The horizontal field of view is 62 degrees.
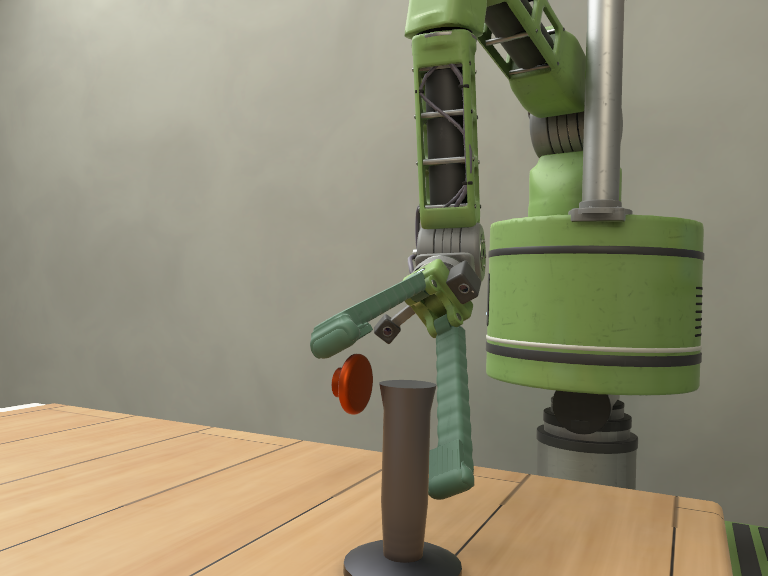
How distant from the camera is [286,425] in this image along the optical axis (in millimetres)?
1822

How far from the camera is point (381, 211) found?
170.3 centimetres

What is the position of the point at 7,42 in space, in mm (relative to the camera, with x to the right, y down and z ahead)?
(-1394, -909, 2377)

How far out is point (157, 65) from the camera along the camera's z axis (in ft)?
6.74

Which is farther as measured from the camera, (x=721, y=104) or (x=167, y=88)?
(x=167, y=88)

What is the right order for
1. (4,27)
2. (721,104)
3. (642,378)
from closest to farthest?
(642,378), (721,104), (4,27)

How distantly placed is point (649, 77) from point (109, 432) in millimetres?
1294

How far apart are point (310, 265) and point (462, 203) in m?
1.08

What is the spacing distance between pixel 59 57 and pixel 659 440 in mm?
2250

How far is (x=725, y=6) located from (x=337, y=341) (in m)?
1.32

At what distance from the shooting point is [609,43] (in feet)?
3.03

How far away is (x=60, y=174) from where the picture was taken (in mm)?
2242

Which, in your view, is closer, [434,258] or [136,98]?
[434,258]

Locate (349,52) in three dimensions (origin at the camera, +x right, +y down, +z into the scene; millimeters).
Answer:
(-94, -643, 1753)

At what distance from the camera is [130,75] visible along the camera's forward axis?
210.5cm

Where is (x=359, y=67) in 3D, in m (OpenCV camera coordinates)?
(-0.066, -0.597, 1.738)

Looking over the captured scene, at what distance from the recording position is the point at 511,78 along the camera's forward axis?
0.98 metres

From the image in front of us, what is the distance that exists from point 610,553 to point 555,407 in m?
0.51

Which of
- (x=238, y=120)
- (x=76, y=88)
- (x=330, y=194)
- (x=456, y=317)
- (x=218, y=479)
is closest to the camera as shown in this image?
(x=456, y=317)

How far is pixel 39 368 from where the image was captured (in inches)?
89.50

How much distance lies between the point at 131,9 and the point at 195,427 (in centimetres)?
169.1

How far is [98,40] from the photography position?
7.124ft

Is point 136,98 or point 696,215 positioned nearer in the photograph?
point 696,215
